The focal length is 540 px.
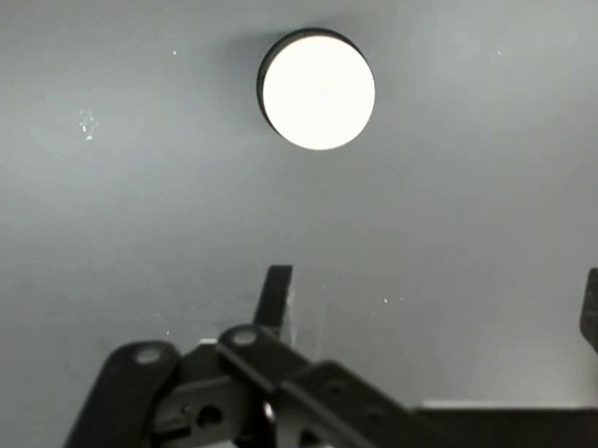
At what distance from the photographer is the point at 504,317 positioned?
1.448 ft

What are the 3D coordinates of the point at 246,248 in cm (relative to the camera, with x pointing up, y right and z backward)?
(-1.9, -3.9, -41.7)

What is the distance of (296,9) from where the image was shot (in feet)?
1.197

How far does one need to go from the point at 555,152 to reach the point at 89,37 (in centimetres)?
34.2

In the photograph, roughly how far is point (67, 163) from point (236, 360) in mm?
330

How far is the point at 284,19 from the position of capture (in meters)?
0.367

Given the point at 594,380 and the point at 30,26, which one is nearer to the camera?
the point at 30,26

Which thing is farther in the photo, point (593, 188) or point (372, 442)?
point (593, 188)

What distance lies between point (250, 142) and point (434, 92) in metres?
0.137

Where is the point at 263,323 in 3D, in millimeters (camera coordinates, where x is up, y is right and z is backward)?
(-23, -8, -124)

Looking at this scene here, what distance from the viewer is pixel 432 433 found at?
7.7cm

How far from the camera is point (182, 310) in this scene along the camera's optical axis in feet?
1.416

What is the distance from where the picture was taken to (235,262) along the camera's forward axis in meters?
0.420

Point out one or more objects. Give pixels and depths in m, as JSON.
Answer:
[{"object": "glaring white disc", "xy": [319, 92], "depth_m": 0.297}]

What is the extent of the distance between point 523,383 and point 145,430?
446 millimetres

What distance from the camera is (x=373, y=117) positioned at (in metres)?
0.388

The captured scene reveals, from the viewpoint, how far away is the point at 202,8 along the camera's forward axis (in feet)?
1.194

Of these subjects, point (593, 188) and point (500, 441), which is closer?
point (500, 441)
